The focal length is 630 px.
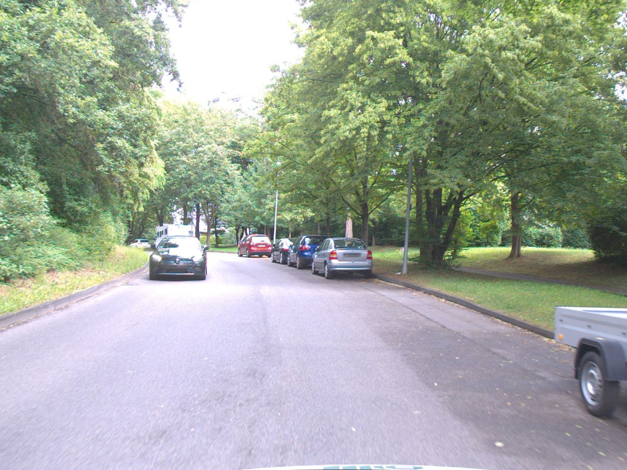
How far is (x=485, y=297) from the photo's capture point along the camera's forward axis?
545 inches

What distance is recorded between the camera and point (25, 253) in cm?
1546

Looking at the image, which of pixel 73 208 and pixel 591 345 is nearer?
pixel 591 345

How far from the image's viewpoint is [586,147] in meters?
18.3

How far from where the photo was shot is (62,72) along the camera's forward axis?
14.6m

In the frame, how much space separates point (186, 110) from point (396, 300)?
2306 inches

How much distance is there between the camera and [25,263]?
1506cm

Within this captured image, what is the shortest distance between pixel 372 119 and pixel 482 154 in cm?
380

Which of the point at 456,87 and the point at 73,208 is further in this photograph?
the point at 73,208

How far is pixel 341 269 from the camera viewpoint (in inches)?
870

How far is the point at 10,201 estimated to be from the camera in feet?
45.7

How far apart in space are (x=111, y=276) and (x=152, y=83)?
6.75 meters

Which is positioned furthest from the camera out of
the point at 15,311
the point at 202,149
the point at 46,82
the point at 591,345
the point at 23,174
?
the point at 202,149

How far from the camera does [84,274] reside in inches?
766

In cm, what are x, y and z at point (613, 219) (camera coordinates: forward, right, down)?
(2139, 1032, -50)

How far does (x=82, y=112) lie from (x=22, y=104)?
90.1 inches

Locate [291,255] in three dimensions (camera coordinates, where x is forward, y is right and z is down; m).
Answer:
(31.10, -1.08, 0.98)

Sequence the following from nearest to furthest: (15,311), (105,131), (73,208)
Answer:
1. (15,311)
2. (105,131)
3. (73,208)

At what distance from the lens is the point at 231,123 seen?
72.3 meters

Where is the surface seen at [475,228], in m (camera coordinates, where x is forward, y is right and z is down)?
(44.11, 11.42, -0.46)

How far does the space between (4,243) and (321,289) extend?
8.09 m

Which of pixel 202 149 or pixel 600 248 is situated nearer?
pixel 600 248

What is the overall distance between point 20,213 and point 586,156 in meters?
15.1
